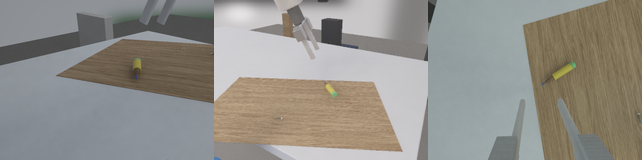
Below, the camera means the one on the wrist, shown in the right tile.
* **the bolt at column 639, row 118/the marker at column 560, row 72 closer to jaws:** The marker
